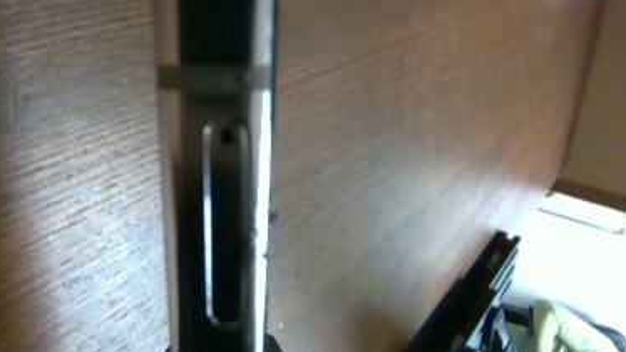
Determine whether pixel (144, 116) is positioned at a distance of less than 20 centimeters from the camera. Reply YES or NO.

YES

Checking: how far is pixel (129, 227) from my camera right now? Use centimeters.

about 14.7 centimeters

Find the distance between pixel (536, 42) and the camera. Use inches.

about 19.3 inches

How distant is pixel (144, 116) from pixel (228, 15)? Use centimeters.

about 9.8 centimeters

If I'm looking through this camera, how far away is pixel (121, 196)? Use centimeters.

about 14.1 centimeters

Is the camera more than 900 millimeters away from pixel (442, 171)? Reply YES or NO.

NO

